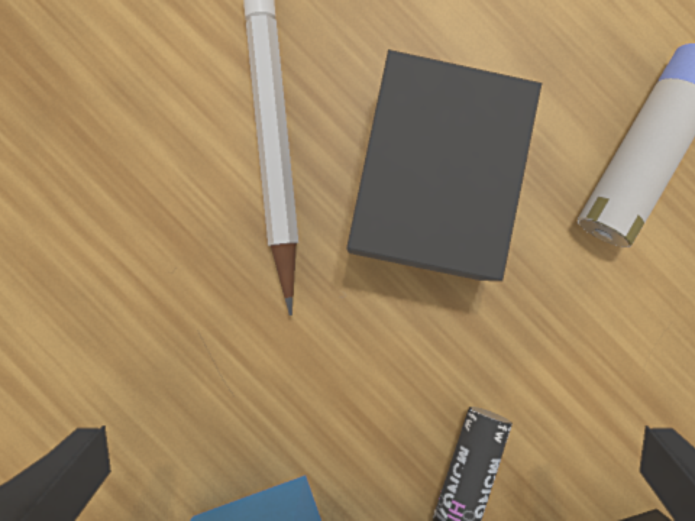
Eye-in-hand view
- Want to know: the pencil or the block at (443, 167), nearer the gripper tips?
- the block
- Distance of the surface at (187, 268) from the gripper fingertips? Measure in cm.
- 10.0 centimeters
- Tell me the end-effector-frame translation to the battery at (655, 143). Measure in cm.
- right by 8.5 centimeters; up by 5.6 centimeters; forward by 7.5 centimeters
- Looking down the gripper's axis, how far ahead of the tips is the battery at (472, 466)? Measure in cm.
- 4.9 centimeters
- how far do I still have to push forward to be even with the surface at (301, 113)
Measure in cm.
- 9.3 centimeters
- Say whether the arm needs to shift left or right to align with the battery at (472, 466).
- right
